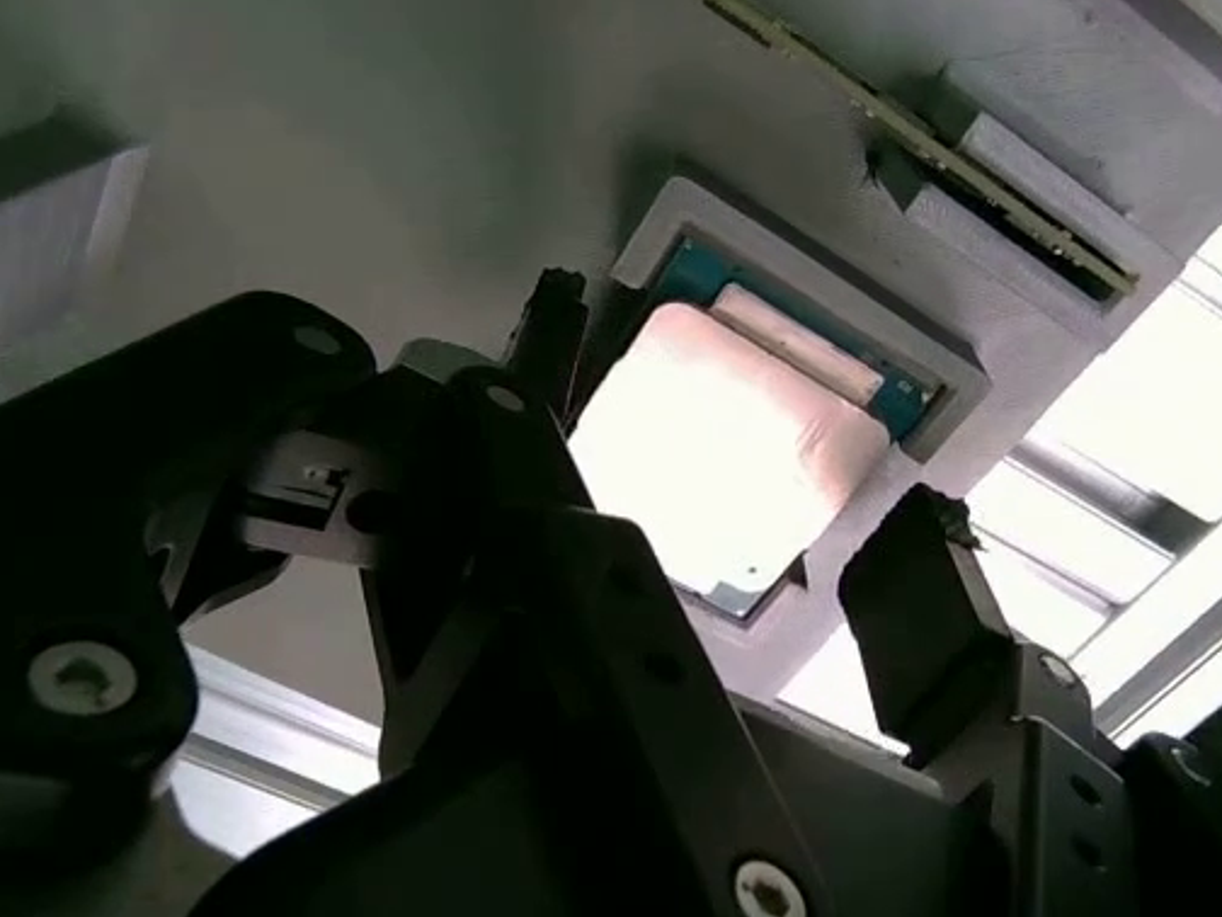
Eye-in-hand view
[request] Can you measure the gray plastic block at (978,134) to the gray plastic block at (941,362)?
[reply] Roughly 3.7 centimeters.
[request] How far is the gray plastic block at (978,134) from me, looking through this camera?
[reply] Roughly 11.5 centimeters.
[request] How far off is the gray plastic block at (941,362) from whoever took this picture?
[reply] Roughly 14.4 centimeters.
